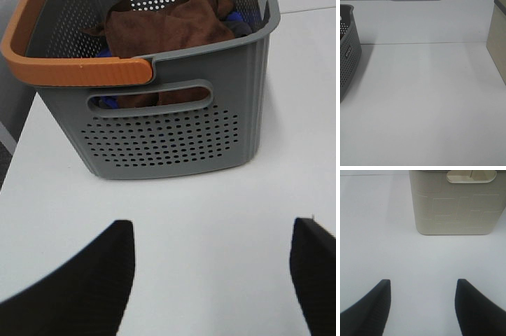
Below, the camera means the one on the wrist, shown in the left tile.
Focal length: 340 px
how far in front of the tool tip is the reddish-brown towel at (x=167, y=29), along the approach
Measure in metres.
0.338 m.

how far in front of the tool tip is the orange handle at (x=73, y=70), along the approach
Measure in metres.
0.201 m.

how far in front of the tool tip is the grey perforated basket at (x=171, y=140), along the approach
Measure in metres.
0.264 m.

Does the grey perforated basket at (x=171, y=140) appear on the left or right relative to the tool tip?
Left.

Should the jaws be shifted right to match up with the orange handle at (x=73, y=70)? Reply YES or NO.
NO.

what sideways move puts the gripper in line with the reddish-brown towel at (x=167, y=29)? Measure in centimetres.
4.7 cm to the left.

